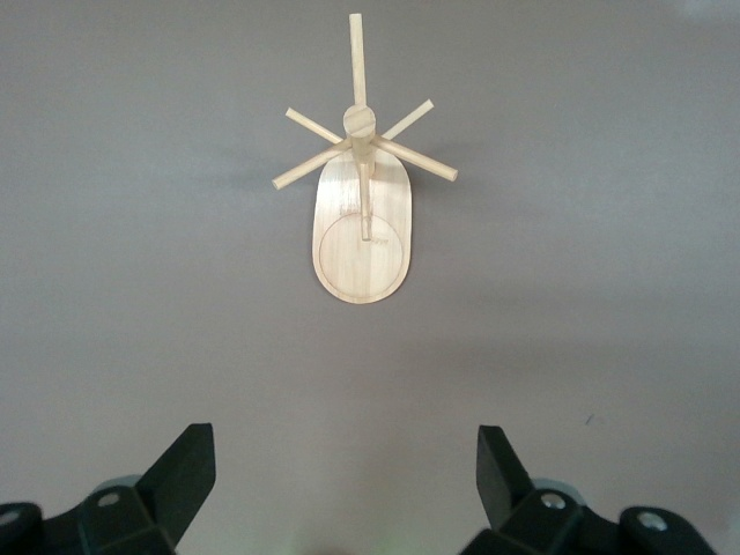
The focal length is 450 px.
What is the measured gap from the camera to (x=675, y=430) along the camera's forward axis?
67.7cm

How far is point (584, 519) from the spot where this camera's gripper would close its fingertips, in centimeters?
8.6

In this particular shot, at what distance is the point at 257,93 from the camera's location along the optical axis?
61.7cm

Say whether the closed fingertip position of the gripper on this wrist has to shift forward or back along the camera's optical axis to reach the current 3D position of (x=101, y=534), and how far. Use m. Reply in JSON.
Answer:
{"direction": "back", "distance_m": 0.073}

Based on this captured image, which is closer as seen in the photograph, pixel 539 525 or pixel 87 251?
pixel 539 525

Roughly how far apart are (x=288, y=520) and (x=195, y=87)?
2.157ft

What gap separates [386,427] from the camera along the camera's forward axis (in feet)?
2.22

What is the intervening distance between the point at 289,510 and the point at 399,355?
0.30 m

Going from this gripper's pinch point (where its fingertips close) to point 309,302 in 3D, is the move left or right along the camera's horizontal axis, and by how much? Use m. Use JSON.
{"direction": "left", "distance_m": 0.083}

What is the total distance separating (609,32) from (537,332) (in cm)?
42.7

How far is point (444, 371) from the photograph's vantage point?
2.184 feet

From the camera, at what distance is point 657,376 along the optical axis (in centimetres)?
66.7

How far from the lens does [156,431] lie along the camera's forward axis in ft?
2.22

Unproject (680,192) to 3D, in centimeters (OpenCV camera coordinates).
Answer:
(43.8, -12.9, 63.5)

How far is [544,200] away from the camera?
0.64 metres

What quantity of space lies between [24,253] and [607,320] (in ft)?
2.81

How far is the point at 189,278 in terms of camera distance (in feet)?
2.13

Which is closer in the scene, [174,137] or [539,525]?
[539,525]

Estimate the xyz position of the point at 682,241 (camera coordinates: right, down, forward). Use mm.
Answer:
(447, -60, 643)

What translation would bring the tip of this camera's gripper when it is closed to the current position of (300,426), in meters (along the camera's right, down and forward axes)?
(-0.101, 0.155, 0.512)

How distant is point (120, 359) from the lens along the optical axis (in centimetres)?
66.2

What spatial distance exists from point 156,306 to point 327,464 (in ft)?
1.14

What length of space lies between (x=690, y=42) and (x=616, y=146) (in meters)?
0.17

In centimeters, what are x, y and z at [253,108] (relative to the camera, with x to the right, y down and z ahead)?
(-16.6, -24.2, 62.0)

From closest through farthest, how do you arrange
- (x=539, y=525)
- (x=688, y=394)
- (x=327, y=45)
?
(x=539, y=525), (x=327, y=45), (x=688, y=394)

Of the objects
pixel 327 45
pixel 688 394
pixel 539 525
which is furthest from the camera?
pixel 688 394

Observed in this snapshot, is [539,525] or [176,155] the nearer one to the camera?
[539,525]
